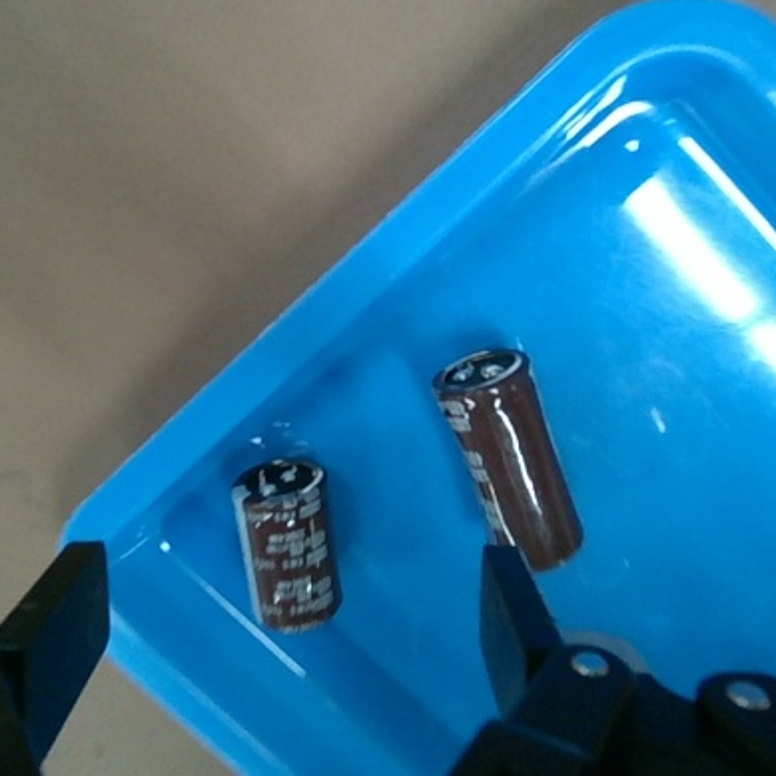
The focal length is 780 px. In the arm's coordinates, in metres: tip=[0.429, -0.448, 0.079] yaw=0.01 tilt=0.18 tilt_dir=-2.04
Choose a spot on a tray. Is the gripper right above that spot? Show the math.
Tray: pixel (356, 318)
Going straight down, the gripper lands at: (330, 436)
Error right in the image ≈ 0.011 m
Error up in the image ≈ 0.048 m
Image right, in the arm's axes = (cos(yaw), sin(yaw)) = (cos(0.01), sin(0.01)) = (1.000, 0.010)
Image up, in the arm's axes = (-sin(yaw), cos(yaw)) = (-0.010, 1.000)
Move = error right × image right + error up × image up = 0.011 × (1.000, 0.010) + 0.048 × (-0.010, 1.000) = (0.011, 0.048) m
Goal = tip + move = (0.429, -0.448) + (0.011, 0.048) = (0.440, -0.400) m
Length of the move = √(0.011² + 0.048²) = 0.049 m
Lined up (within 0.02 m)? 0.049 ≥ 0.02, so no
